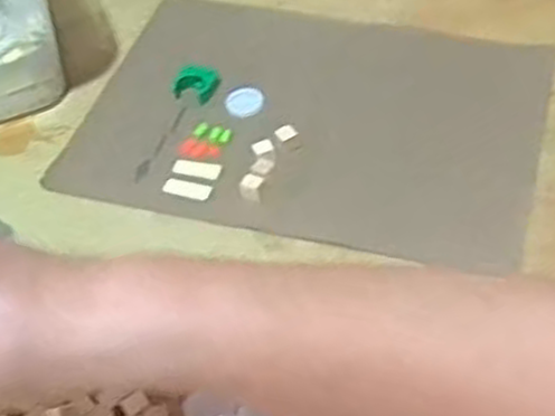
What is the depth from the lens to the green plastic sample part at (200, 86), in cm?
57.2
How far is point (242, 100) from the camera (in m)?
0.56
